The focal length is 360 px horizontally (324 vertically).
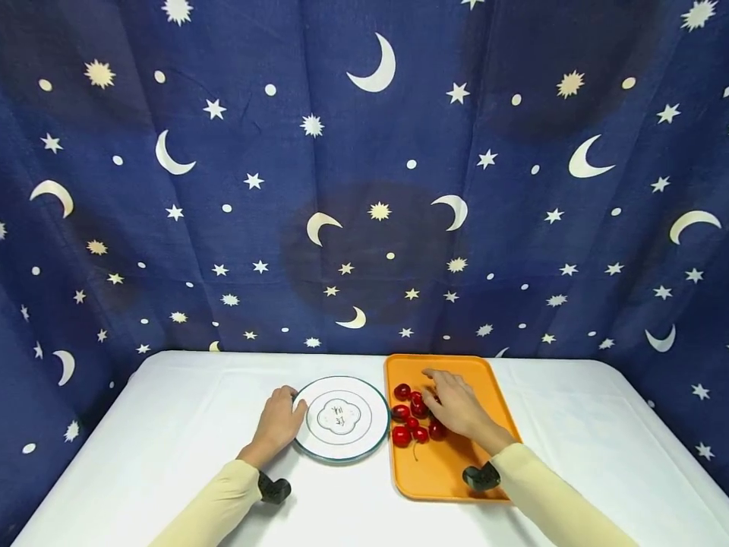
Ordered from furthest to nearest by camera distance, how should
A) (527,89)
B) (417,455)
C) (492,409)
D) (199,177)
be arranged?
(492,409), (417,455), (199,177), (527,89)

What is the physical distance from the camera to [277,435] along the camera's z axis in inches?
20.42

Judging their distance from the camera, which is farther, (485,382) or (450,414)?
(485,382)

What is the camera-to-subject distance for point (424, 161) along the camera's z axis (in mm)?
521

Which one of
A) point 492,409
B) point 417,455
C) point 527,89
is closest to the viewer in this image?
point 527,89

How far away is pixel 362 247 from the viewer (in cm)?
60.2

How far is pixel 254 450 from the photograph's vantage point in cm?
49.8

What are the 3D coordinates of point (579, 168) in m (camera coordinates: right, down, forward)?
(0.318, -0.173, 0.547)

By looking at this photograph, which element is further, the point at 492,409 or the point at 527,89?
the point at 492,409

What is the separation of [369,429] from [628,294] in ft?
1.820

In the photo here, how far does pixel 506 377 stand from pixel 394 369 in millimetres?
220

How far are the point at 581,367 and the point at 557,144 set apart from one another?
52.8 centimetres

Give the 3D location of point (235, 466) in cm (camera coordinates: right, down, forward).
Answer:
(-16.6, 27.6, 45.0)

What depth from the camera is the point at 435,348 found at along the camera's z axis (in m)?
0.760

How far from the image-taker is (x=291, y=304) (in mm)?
678

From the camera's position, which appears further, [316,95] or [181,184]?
[181,184]

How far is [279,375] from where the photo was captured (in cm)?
71.4

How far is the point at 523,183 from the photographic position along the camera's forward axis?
0.540 meters

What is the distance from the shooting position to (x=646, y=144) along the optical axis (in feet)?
1.700

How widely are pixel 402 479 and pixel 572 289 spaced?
473 millimetres

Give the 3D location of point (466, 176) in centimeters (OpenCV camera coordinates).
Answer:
(14.4, -15.3, 51.1)

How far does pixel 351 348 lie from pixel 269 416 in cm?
25.7

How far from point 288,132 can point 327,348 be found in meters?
0.489
